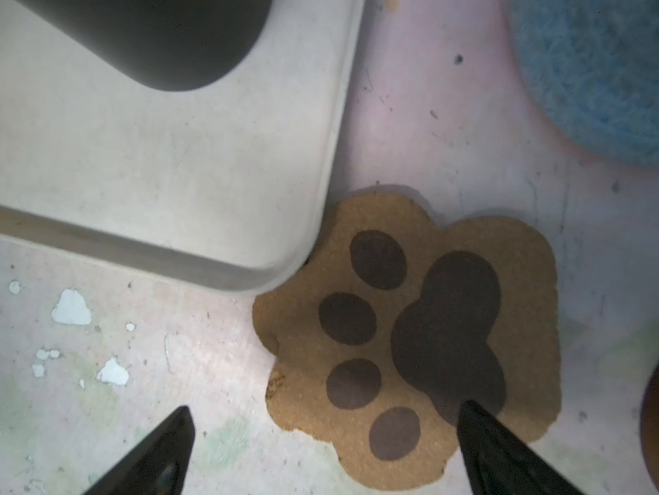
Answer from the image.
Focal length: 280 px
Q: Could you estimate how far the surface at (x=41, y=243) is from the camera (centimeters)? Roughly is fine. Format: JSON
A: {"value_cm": 12}
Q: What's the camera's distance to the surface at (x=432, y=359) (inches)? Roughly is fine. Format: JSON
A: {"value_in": 4}
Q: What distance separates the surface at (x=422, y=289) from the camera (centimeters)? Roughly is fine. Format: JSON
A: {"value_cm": 11}
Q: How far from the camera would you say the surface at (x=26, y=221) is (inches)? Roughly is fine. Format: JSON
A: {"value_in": 5}
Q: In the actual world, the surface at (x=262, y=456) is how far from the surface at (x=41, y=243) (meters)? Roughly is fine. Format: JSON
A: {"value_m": 0.13}
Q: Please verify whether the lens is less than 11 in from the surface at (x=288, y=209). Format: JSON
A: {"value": true}
